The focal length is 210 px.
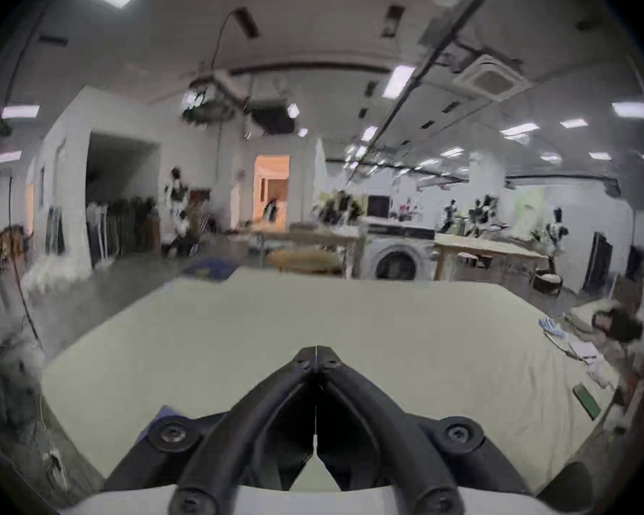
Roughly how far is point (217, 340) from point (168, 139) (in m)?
5.344

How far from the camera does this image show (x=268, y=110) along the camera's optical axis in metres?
4.258

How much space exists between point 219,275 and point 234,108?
6.139 meters

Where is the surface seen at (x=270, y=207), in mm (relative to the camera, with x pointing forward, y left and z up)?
(3506, 896, 881)

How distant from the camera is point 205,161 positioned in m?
4.951

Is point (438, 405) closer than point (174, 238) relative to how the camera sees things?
Yes

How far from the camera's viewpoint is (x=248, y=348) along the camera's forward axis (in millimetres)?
501

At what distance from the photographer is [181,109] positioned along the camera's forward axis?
3.749 meters

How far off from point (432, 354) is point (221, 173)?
6457 mm

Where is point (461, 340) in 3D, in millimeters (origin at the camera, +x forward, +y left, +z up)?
(566, -480, -283)

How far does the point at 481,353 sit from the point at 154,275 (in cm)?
336.1

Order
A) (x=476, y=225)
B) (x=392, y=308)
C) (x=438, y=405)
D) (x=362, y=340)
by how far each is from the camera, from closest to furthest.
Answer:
(x=438, y=405) < (x=362, y=340) < (x=392, y=308) < (x=476, y=225)

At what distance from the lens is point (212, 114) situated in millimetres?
4192

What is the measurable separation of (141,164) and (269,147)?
3.850m

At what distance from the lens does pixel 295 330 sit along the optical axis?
2.017 feet

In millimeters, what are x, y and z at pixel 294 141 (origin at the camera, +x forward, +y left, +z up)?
(5787, 828, 3631)

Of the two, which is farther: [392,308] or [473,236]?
[473,236]

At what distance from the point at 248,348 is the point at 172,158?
17.566 feet

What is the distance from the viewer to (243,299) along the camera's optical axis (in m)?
0.774

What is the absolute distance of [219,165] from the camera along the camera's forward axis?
5.268 metres

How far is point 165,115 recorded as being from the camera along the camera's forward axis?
10.144ft

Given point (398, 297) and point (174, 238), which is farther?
point (174, 238)

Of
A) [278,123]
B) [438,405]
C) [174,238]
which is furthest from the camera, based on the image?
[278,123]
